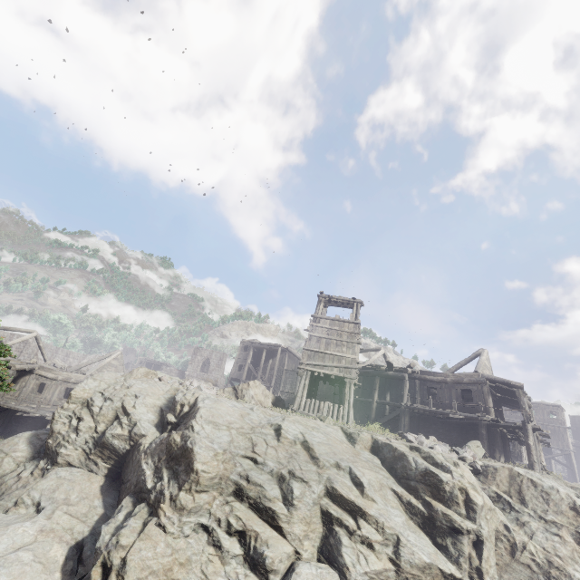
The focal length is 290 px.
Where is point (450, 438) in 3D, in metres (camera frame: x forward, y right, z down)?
(20.50, 11.37, 10.47)

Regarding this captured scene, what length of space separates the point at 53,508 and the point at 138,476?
3.08 m

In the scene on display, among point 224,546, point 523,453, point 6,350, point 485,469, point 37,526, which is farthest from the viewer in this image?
point 523,453

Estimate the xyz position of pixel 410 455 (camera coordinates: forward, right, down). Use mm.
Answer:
(10992, 4551, 6269)

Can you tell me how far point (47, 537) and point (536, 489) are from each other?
55.4 ft

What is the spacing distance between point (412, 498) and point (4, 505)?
46.7 ft

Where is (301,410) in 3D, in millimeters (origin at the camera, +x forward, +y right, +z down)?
(17891, 699, 7408)

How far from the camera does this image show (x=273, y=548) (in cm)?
794

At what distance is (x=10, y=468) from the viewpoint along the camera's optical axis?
1246 centimetres

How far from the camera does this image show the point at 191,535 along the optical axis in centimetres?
809

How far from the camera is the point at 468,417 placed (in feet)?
60.8

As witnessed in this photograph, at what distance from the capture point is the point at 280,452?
1015cm

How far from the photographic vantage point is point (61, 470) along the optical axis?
11.5 metres

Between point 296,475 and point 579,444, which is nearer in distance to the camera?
point 296,475

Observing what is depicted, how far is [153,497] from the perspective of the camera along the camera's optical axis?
876cm

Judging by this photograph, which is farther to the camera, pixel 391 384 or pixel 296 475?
pixel 391 384

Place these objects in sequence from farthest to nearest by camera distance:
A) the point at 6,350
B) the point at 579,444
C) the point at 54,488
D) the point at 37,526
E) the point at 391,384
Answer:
the point at 579,444, the point at 391,384, the point at 6,350, the point at 54,488, the point at 37,526

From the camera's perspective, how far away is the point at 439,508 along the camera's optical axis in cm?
960

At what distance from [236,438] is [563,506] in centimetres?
1201

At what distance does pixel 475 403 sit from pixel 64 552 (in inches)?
909

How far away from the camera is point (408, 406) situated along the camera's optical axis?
68.9 feet

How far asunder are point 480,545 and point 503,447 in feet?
55.1

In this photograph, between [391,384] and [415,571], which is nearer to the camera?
[415,571]
